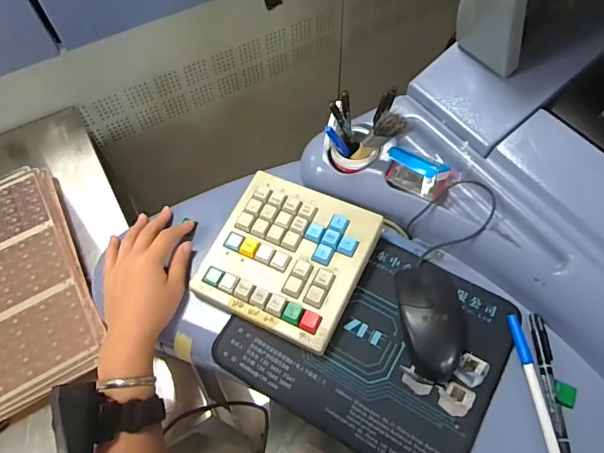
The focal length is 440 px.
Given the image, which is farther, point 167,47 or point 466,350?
point 167,47

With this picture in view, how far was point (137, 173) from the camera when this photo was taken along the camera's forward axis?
0.995m

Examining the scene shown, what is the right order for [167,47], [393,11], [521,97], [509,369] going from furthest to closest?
[393,11] → [167,47] → [521,97] → [509,369]

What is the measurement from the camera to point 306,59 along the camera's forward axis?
3.322ft

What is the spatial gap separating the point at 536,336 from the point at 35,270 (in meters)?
0.622

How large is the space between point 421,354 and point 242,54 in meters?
0.724

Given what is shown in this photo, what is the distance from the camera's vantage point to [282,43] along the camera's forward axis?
94.1 cm

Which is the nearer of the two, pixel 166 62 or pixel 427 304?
pixel 427 304

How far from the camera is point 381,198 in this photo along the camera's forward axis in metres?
0.505

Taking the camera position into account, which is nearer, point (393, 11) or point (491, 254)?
point (491, 254)

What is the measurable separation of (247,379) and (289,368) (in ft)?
0.146

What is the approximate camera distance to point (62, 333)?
1.828ft

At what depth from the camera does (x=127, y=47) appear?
77.2cm

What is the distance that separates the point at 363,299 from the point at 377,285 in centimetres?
2.3

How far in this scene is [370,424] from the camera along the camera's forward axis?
1.349 feet

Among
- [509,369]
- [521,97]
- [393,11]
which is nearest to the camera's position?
[509,369]

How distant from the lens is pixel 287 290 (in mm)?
451

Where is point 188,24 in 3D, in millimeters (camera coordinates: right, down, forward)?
(-203, -363, 795)

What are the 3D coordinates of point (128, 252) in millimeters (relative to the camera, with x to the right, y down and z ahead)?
(-192, 29, 489)

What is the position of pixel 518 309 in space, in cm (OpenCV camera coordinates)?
(22.1, 8.4, 45.1)

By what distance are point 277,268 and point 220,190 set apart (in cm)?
18.2

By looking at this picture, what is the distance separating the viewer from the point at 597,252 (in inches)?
15.94

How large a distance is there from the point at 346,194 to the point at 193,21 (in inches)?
19.53
